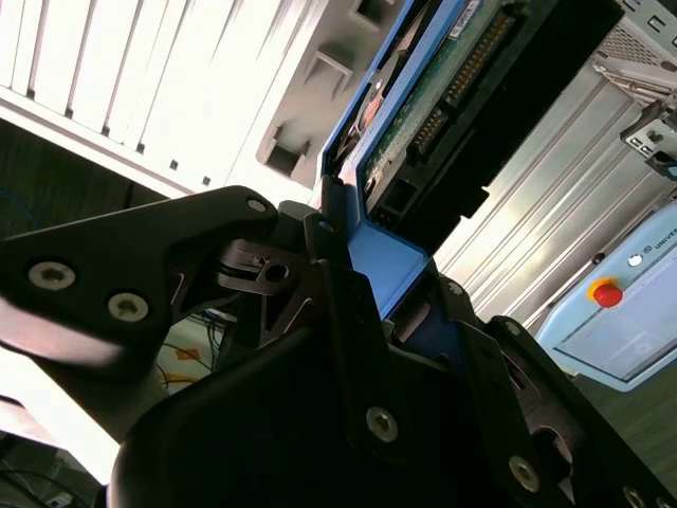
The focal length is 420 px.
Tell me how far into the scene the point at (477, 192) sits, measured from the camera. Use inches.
The depth is 4.8 inches.
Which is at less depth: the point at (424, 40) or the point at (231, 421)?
That's the point at (231, 421).
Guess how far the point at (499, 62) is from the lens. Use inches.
Depth: 4.2 inches.
